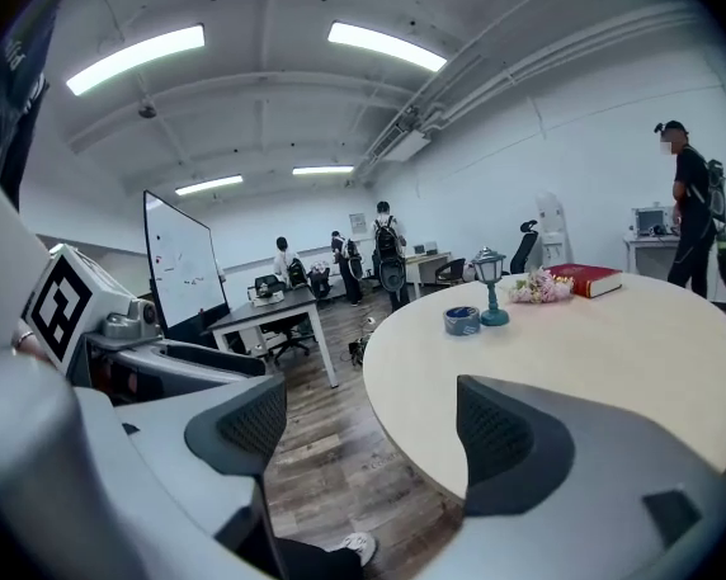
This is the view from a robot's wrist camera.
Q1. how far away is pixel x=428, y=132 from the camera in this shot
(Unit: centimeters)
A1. 272.5 centimeters or so.

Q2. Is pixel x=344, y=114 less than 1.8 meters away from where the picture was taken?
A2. No.

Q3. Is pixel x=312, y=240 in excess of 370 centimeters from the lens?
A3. Yes.

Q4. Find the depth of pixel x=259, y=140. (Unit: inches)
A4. Pixel x=259, y=140 sits about 105.5 inches away.

